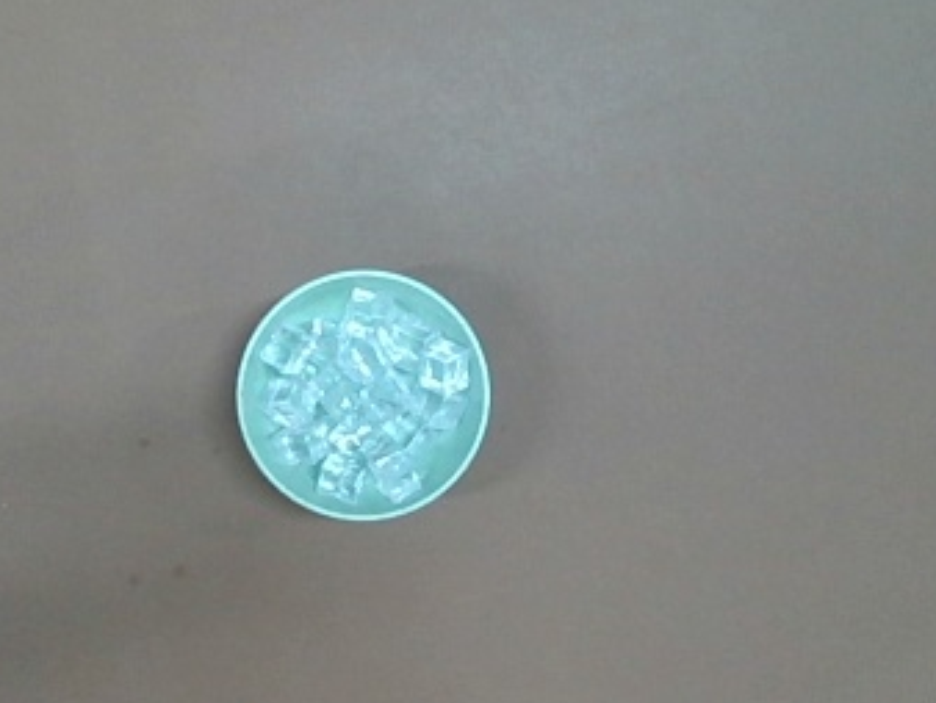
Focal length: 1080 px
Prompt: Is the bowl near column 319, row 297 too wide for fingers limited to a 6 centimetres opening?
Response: yes

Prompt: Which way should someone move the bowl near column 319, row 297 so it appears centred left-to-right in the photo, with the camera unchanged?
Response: right

